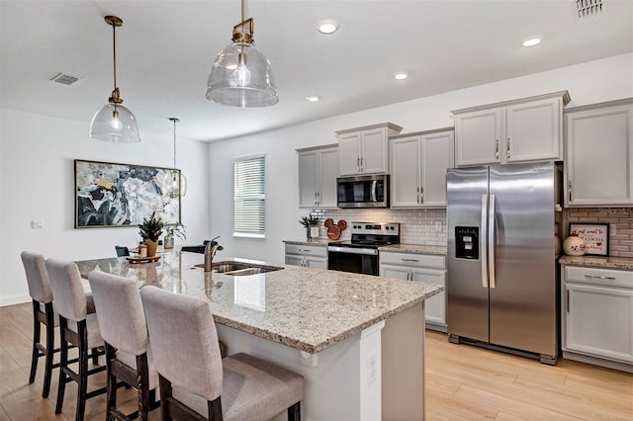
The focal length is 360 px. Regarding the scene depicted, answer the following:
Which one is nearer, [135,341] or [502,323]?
[135,341]

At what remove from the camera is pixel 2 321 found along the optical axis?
4.34m

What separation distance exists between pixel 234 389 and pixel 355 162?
3.59m

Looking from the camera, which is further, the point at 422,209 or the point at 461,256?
the point at 422,209

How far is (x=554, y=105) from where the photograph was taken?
3.20 m

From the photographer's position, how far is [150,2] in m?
2.45

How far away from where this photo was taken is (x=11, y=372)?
3.02m

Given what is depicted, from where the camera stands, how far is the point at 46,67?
11.6 ft

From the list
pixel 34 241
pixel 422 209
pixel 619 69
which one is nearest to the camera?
pixel 619 69

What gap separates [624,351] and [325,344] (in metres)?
3.03

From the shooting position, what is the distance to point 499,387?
8.97 ft

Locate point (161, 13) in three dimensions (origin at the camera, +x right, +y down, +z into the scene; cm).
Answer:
(-111, -141, 259)

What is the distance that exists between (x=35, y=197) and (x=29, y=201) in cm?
9

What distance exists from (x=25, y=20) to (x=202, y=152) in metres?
4.66

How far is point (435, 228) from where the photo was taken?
434cm

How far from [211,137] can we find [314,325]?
6.23 metres

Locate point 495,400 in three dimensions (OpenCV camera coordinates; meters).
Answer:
(1.26, 1.35, 2.55)

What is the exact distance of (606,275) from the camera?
2914mm

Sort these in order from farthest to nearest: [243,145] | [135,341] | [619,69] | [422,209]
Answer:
1. [243,145]
2. [422,209]
3. [619,69]
4. [135,341]

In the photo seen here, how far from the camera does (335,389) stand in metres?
1.49

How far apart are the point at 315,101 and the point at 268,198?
2.22 meters

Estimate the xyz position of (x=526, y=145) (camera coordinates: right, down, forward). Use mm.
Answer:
(1942, -599, 3334)
